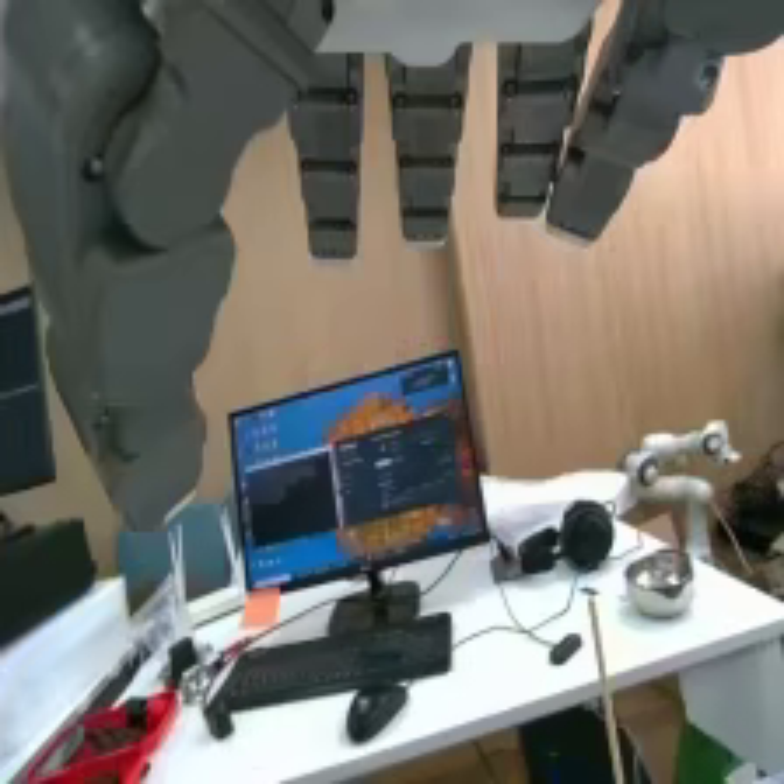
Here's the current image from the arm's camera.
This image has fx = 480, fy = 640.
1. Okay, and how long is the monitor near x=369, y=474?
~52.7 centimetres
